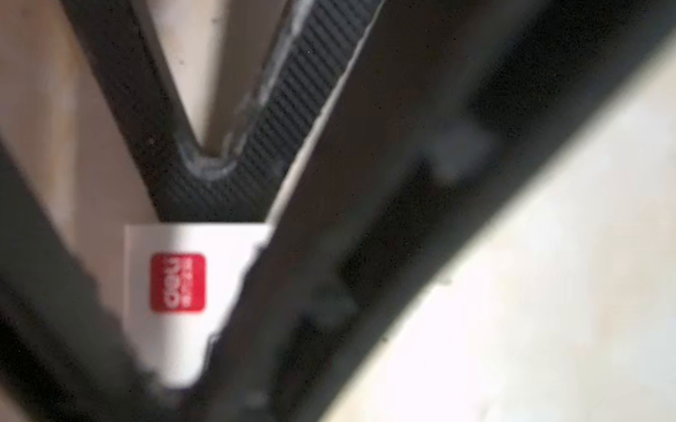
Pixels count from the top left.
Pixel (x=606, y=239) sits 5 inches from the camera.
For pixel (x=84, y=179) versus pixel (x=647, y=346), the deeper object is pixel (x=647, y=346).
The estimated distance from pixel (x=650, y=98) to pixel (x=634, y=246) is 1 inch.
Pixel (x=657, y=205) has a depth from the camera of 5 inches.
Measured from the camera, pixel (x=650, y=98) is 5 inches away.
